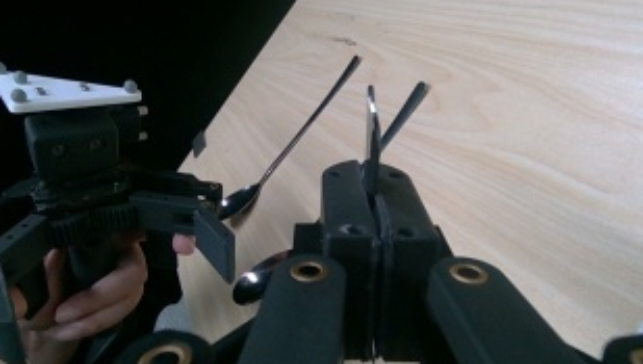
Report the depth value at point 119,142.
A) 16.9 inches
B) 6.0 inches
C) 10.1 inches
C
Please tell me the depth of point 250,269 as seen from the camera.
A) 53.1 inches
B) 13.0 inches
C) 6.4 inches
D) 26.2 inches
B
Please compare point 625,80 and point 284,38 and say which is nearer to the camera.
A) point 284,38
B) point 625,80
B
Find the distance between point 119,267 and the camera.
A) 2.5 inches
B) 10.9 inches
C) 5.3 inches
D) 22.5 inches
B
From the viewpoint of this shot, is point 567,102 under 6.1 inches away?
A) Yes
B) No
B
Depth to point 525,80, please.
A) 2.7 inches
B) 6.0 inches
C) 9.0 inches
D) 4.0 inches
C
